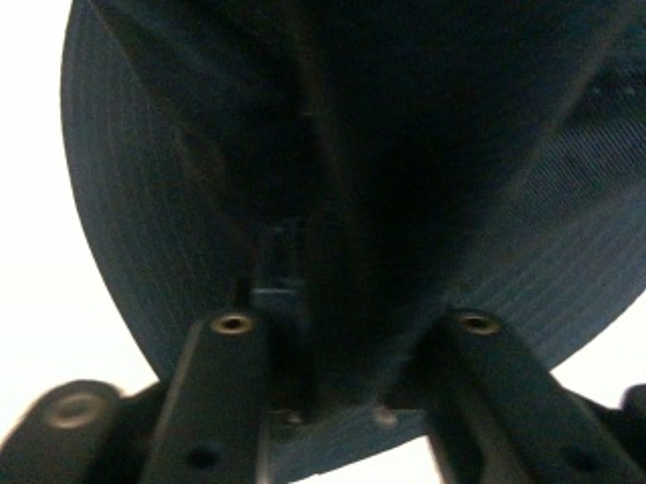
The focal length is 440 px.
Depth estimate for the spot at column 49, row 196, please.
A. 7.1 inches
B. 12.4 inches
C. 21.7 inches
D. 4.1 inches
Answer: A. 7.1 inches
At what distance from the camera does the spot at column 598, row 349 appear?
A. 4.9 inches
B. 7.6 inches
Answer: B. 7.6 inches
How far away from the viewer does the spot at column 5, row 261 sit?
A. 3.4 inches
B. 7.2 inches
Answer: B. 7.2 inches
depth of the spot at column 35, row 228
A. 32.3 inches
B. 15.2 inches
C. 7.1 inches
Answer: C. 7.1 inches
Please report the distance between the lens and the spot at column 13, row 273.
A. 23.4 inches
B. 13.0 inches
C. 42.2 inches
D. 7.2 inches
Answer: D. 7.2 inches
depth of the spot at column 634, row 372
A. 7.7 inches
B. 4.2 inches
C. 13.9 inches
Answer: A. 7.7 inches
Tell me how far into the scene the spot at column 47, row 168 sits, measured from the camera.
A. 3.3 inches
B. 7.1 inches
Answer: B. 7.1 inches
